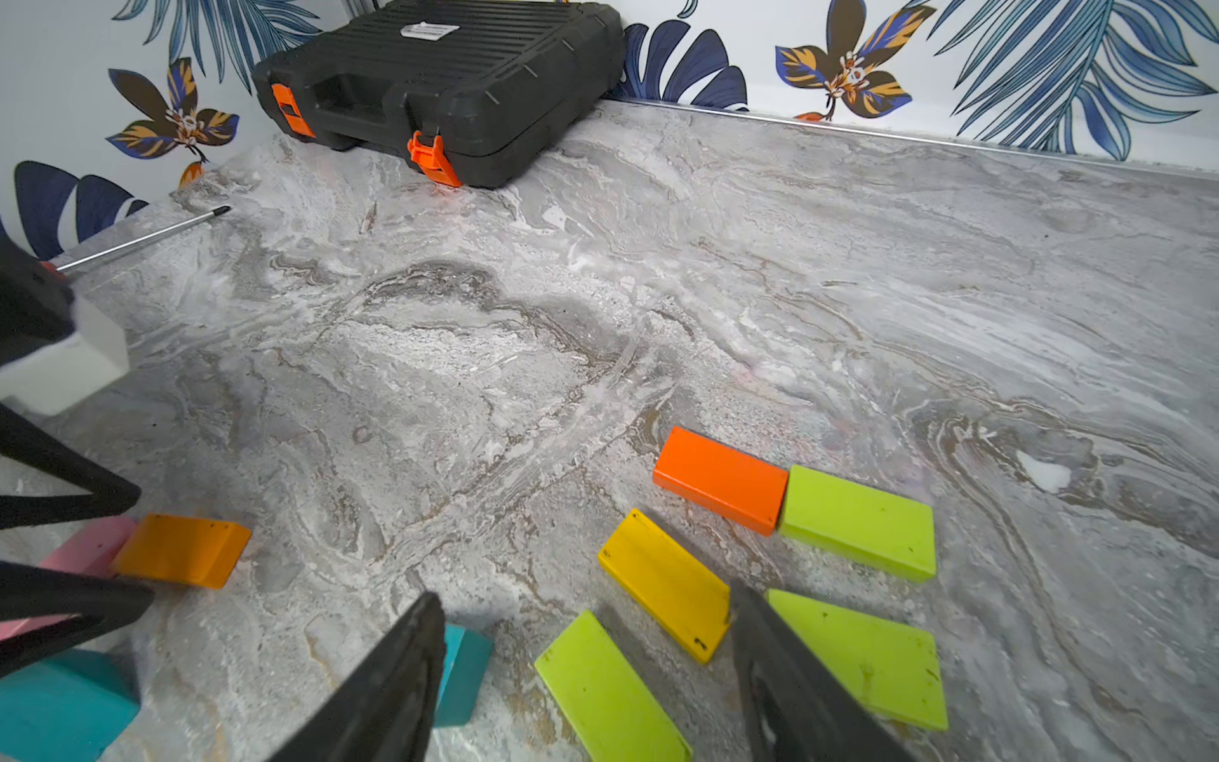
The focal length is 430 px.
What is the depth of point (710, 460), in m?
0.22
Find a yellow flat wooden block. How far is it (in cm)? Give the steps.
Pixel: (665, 583)
Opposite edges: (647, 611), (695, 558)
Span in the image = √((695 − 647)² + (611 − 558)²) = 72 px
Real span ≈ 3.0 cm
Distance = focal length × real span ÷ span in the image = 430 × 3.0 ÷ 72 = 17.9 cm
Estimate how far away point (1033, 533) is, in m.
0.20
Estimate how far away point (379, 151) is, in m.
0.50
